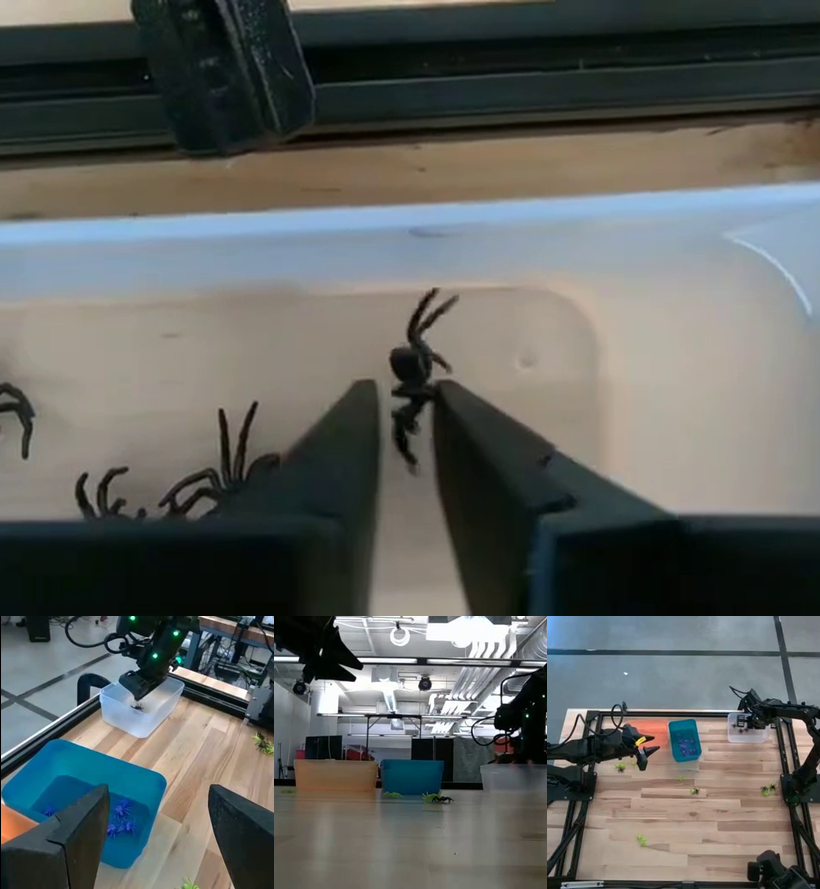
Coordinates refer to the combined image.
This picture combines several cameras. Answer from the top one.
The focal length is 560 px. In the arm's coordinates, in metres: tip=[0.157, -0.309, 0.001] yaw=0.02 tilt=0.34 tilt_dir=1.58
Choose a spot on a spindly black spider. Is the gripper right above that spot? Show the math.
Spindly black spider: pixel (412, 372)
Spot straight below the gripper: (412, 398)
Offset right in the picture ~ 0.000 m
Offset up in the picture ~ 0.005 m
Picture right, in the arm's axes = (cos(yaw), sin(yaw)) = (cos(0.02), sin(0.02)) = (1.000, 0.020)
Picture up, in the arm's axes = (-sin(yaw), cos(yaw)) = (-0.020, 1.000)
Move = offset right * picture right + offset up * picture up = 0.000 * (1.000, 0.020) + 0.005 * (-0.020, 1.000) = (0.000, 0.005) m
New position = tip + move = (0.157, -0.309) + (0.000, 0.005) = (0.157, -0.304) m
Distance to move = sqrt(0.000**2 + 0.005**2) = 0.005 m
Lined up (within 0.02 m)? 0.005 < 0.02, so yes
